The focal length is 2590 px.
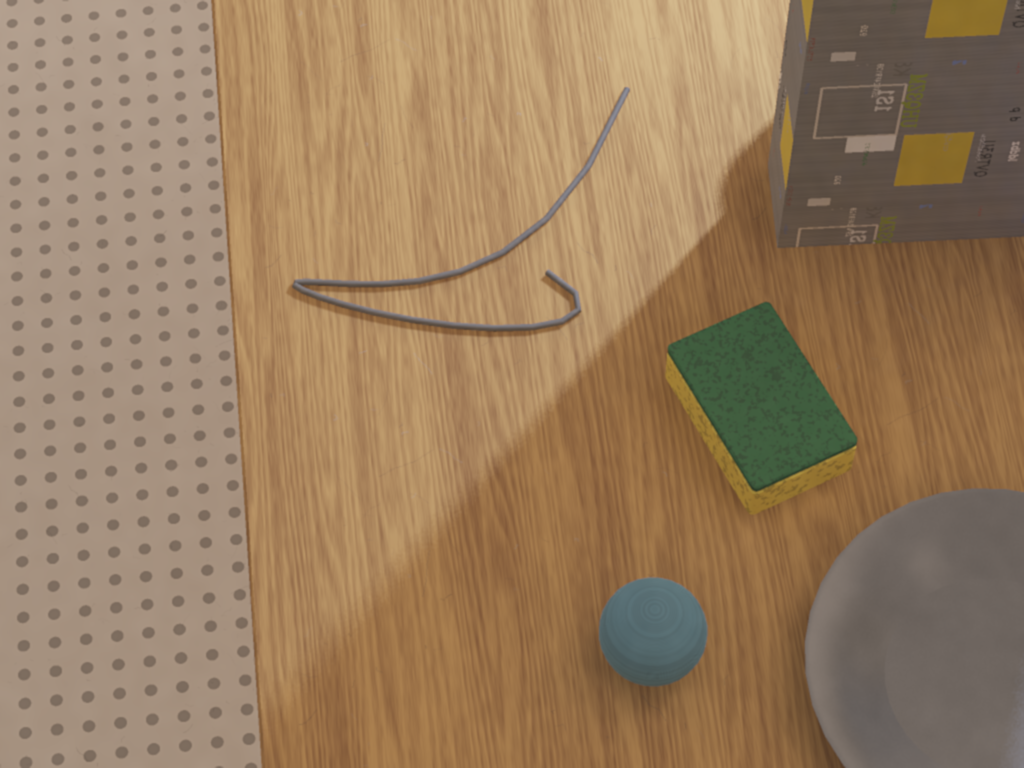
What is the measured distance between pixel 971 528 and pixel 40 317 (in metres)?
1.395

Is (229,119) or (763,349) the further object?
(229,119)

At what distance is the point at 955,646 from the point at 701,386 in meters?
0.195

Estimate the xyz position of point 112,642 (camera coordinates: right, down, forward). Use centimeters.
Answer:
(-37.1, 24.0, 241.0)

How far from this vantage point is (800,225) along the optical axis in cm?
148.1

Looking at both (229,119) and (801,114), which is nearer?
(801,114)

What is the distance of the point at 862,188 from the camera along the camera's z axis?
145.0 cm

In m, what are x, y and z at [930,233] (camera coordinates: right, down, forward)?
(0.241, -0.087, 1.495)

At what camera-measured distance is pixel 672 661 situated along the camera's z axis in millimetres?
1330

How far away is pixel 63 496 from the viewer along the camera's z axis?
248.5 cm

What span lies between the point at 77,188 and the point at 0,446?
11.94 inches

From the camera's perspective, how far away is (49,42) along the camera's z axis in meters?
2.749

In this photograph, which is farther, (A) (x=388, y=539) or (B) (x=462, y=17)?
(B) (x=462, y=17)

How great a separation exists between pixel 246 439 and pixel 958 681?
41.1cm

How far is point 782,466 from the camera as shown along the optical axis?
1393mm

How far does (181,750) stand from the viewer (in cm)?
235.7

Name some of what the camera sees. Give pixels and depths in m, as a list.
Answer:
- ball (653,631): 1.325 m

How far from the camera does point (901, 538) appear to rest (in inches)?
54.70
